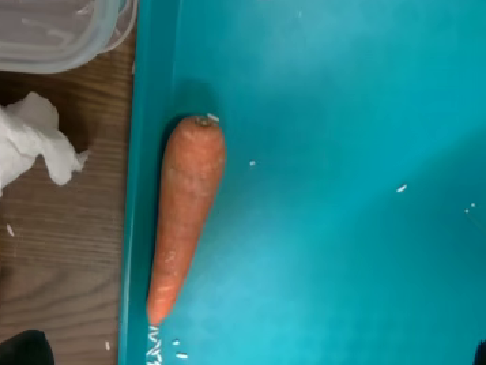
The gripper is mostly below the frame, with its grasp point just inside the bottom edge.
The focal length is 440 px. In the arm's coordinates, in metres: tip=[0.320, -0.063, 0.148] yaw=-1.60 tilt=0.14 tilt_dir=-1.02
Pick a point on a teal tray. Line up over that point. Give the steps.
Teal tray: at (421, 94)
Going straight down, the gripper lands at: (229, 155)
Error right in the image ~ 0.101 m
Error up in the image ~ 0.032 m
Image right, in the arm's axes = (cos(yaw), sin(yaw)) = (cos(-1.60), sin(-1.60)) = (-0.029, -1.000)
Image up, in the arm's axes = (-sin(yaw), cos(yaw)) = (1.000, -0.029)
Move = error right * image right + error up * image up = 0.101 * (-0.029, -1.000) + 0.032 * (1.000, -0.029) = (0.029, -0.102) m
Goal = tip + move = (0.320, -0.063) + (0.029, -0.102) = (0.349, -0.165) m
Distance to move = sqrt(0.029**2 + (-0.102)**2) = 0.106 m
Already lined up (within 0.02 m)? 0.106 >= 0.02, so no
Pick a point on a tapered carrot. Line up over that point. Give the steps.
Tapered carrot: at (195, 158)
Going straight down, the gripper lands at: (229, 155)
Error right in the image ~ -0.017 m
Error up in the image ~ 0.008 m
Image right, in the arm's axes = (cos(yaw), sin(yaw)) = (cos(-1.60), sin(-1.60)) = (-0.029, -1.000)
Image up, in the arm's axes = (-sin(yaw), cos(yaw)) = (1.000, -0.029)
Move = error right * image right + error up * image up = -0.017 * (-0.029, -1.000) + 0.008 * (1.000, -0.029) = (0.008, 0.017) m
Goal = tip + move = (0.320, -0.063) + (0.008, 0.017) = (0.328, -0.046) m
Distance to move = sqrt(0.008**2 + 0.017**2) = 0.019 m
Already lined up (within 0.02 m)? 0.019 < 0.02, so yes
